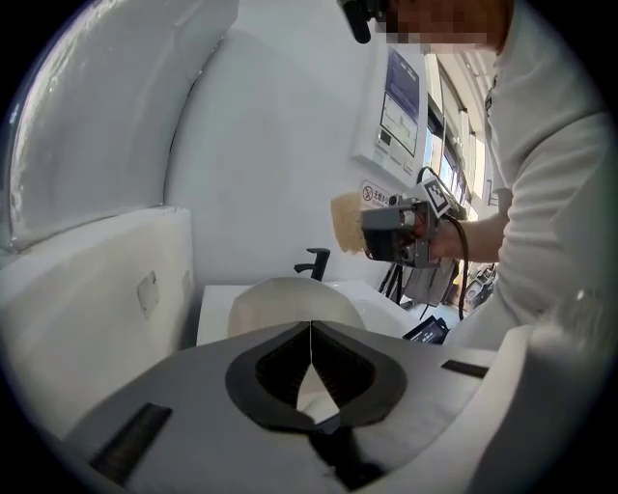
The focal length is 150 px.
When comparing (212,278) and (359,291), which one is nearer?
(212,278)

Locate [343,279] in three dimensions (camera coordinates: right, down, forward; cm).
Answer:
(16.7, 15.0, 69.4)

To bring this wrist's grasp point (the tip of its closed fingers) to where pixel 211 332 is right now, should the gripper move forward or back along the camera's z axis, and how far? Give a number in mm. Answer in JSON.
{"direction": "forward", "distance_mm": 156}

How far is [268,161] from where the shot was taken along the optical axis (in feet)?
1.297

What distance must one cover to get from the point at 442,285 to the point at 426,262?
89.8cm

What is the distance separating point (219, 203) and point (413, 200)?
46.4cm

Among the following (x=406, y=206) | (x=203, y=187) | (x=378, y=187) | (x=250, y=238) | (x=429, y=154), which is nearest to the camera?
(x=406, y=206)

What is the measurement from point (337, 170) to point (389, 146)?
0.305 m

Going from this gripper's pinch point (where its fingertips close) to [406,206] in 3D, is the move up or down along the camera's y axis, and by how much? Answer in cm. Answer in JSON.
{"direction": "up", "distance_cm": 11.8}

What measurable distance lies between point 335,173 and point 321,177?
0.065m

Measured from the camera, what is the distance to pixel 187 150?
0.922 ft

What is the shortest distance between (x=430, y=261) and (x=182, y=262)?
0.527m

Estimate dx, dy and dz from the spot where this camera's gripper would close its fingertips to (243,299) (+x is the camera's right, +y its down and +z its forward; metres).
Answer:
(-0.170, 0.073, 0.222)

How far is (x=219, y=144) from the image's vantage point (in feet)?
1.038

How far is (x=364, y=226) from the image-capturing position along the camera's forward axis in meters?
0.202

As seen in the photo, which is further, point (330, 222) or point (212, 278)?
point (330, 222)

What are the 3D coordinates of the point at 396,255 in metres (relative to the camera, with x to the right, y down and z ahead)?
(0.151, 0.011, 0.230)

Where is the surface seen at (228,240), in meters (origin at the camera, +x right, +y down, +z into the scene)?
(-0.250, -0.025, 0.416)

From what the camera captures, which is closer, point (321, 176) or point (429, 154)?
point (321, 176)

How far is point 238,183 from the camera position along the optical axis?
0.378 m

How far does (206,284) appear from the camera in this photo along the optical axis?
0.415 meters

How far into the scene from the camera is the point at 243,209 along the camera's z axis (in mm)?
410

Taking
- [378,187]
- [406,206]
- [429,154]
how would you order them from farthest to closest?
[429,154] > [378,187] > [406,206]

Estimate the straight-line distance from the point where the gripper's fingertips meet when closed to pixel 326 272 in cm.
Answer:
53.0

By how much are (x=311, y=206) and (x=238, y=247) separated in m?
0.285

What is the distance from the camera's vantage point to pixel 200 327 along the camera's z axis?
0.263 m

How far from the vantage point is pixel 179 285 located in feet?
0.865
